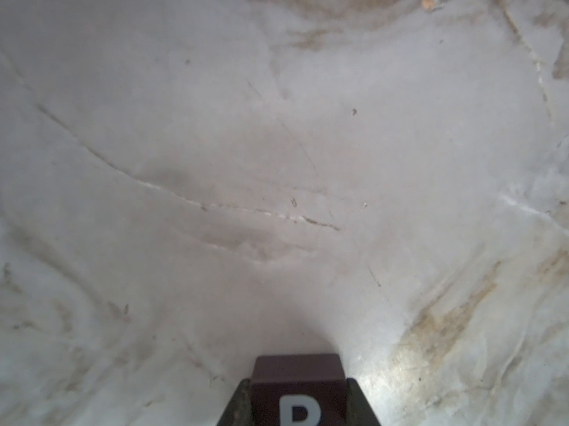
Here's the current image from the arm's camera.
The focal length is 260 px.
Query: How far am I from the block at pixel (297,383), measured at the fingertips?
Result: 1.8 centimetres
